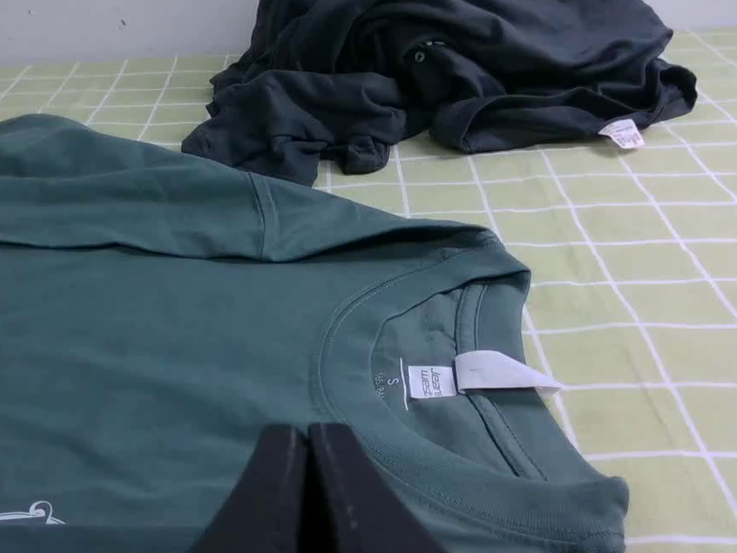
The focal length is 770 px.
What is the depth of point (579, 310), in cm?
37.6
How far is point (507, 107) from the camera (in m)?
0.50
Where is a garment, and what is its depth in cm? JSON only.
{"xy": [493, 54], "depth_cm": 50.3}
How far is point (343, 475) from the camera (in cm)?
9.6
